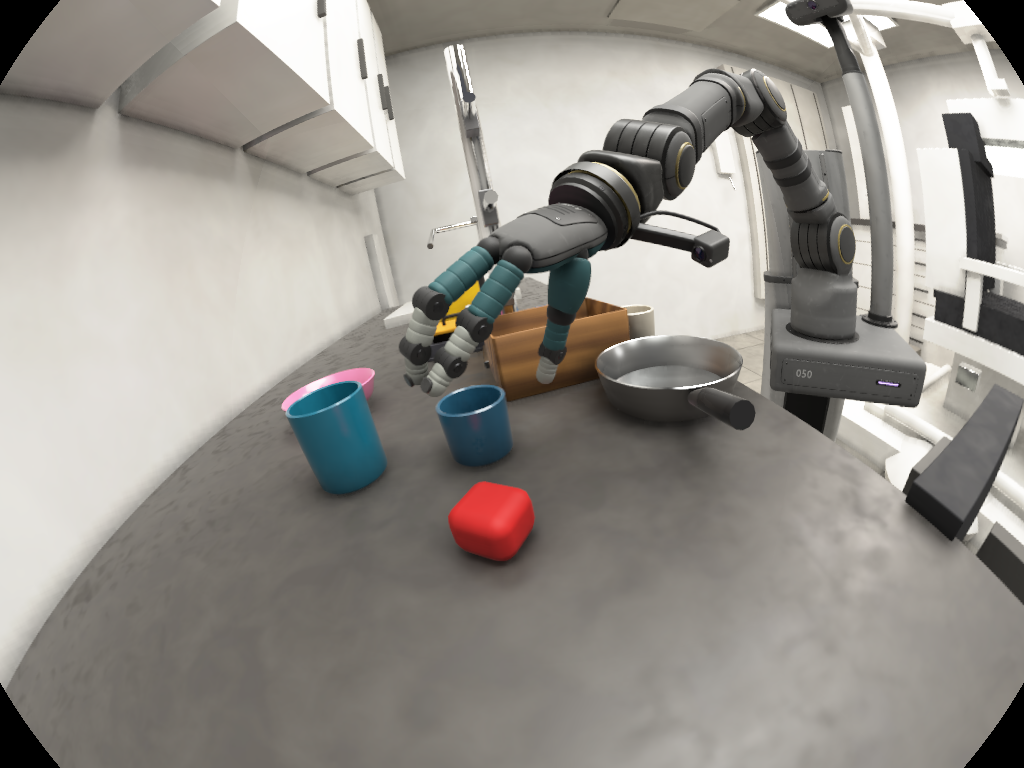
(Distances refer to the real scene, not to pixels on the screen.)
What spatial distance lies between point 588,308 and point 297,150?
1.180 m

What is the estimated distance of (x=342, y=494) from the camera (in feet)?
1.079

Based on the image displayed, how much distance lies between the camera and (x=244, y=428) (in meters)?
0.583

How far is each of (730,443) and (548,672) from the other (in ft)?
0.832

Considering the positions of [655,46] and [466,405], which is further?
[655,46]

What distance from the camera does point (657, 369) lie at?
18.39 inches

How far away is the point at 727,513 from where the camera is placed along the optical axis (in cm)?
21.5

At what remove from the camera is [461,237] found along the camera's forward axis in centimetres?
250.5

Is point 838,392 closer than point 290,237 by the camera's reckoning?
Yes

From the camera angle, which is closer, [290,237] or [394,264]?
[290,237]

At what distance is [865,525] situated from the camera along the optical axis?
0.492ft

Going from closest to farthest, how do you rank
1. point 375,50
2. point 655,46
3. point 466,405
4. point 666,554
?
point 666,554
point 466,405
point 375,50
point 655,46

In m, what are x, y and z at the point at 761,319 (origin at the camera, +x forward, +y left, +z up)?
(2.970, -2.527, 0.653)

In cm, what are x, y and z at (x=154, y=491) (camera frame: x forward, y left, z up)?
(37.8, 62.4, -18.8)

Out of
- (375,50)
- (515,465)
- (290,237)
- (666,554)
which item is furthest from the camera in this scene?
(375,50)

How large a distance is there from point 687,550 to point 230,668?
1.079 ft

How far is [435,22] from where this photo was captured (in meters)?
1.576

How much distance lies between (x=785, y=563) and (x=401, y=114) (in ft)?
10.112

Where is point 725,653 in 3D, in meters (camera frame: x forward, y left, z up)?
(0.124, -0.111, -0.140)

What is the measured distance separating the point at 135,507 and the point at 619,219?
78.8 centimetres

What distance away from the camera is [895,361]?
1.023 feet

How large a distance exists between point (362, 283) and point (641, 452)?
191.7 centimetres

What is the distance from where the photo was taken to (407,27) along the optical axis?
1557 millimetres
